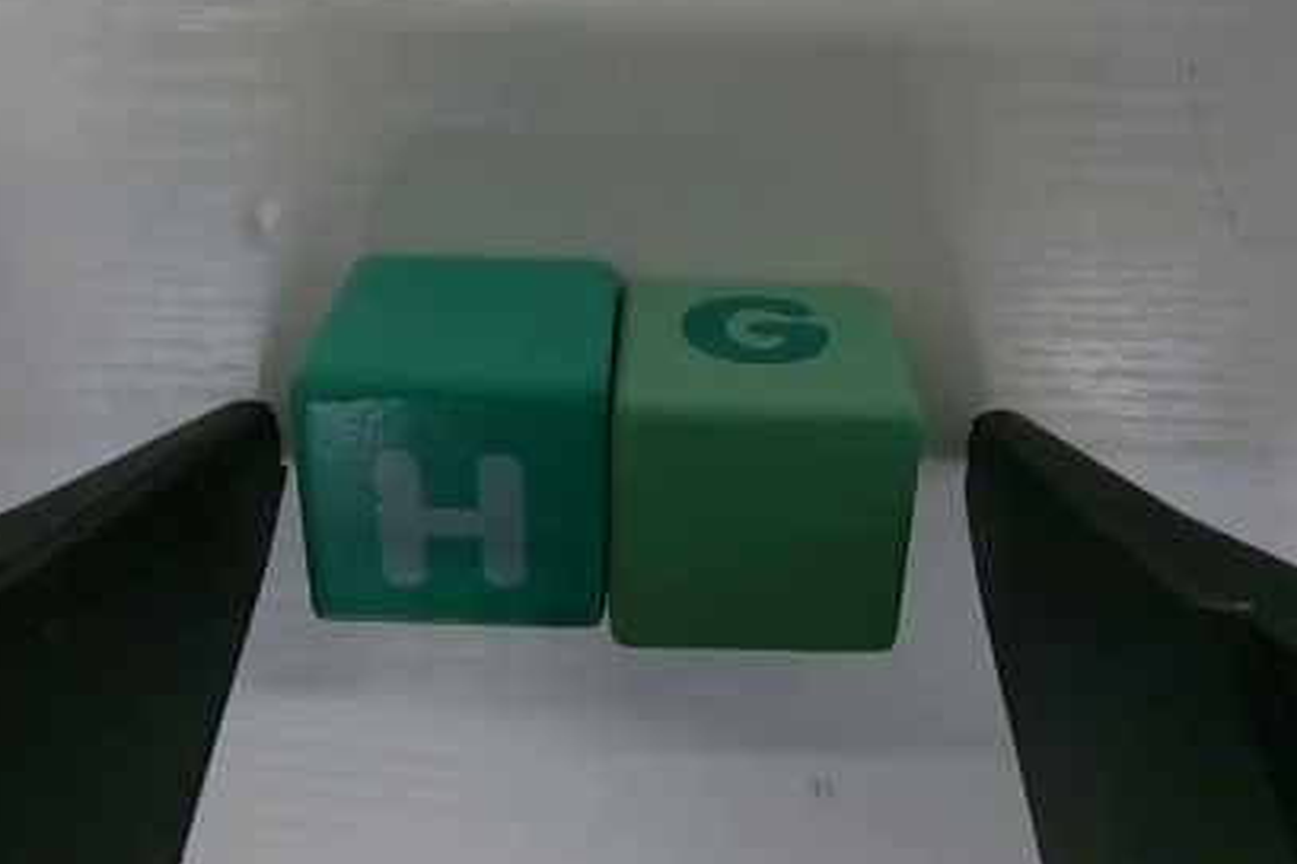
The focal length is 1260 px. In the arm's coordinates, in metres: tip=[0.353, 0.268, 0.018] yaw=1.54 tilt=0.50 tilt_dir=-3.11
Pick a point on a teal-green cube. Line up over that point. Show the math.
Teal-green cube: pixel (450, 390)
Where the gripper would land: (616, 438)
Gap right in the image ≈ -0.014 m
Gap up in the image ≈ 0.020 m
Image right, in the arm's axes = (cos(yaw), sin(yaw)) = (cos(1.54), sin(1.54)) = (0.031, 1.000)
Image up, in the arm's axes = (-sin(yaw), cos(yaw)) = (-1.000, 0.031)
Move = gap right × image right + gap up × image up = -0.014 × (0.031, 1.000) + 0.020 × (-1.000, 0.031) = (-0.020, -0.013) m
New position = tip + move = (0.353, 0.268) + (-0.020, -0.013) = (0.333, 0.255) m
Distance to move = √((-0.020)² + (-0.013)²) = 0.024 m
Lined up before moving (within 0.02 m)? 0.024 ≥ 0.02, so no
